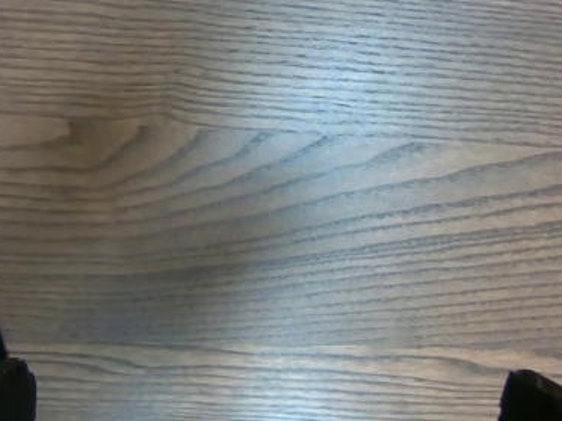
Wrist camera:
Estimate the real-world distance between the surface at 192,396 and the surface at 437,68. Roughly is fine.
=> Roughly 23 cm.
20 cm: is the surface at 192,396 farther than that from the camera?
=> Yes.
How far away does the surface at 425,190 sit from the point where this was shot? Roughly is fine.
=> Roughly 27 cm.
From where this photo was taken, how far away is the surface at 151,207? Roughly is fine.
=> Roughly 26 cm.
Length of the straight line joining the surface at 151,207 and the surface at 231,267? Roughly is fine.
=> Roughly 5 cm.
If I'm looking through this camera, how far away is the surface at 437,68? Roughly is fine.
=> Roughly 26 cm.
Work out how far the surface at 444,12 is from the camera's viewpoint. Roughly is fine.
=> Roughly 26 cm.
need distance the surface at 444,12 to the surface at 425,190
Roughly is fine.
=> Roughly 9 cm.
